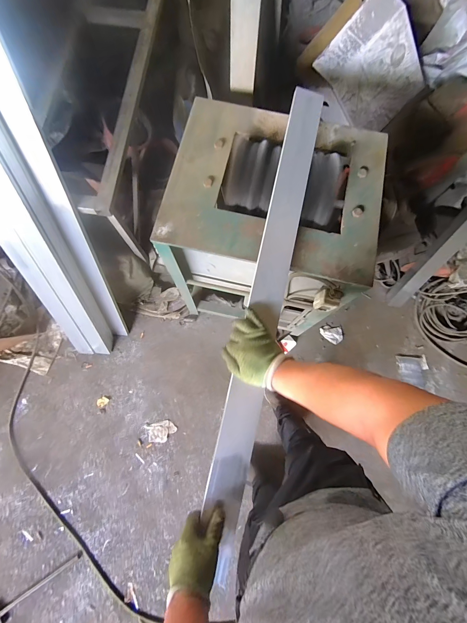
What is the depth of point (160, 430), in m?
1.31
